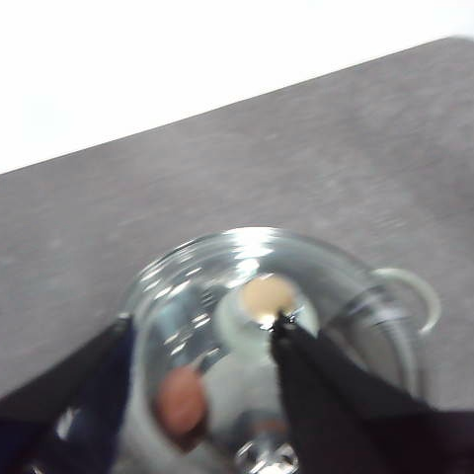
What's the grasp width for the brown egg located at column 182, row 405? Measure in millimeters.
approx. 40mm
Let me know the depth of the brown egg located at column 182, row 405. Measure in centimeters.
approx. 34.9cm
